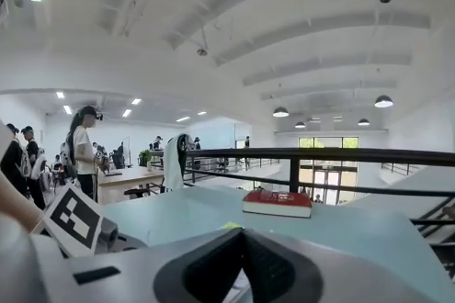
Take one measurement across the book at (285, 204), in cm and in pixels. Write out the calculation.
Real span ≈ 27.0 cm
Edge pixels: (243, 201), (310, 206)
Apparent span = sqrt((310 - 243)^2 + (206 - 201)^2) = 67 px
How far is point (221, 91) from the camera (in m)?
4.32
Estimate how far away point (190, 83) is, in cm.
344.5
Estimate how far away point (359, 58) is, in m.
2.76
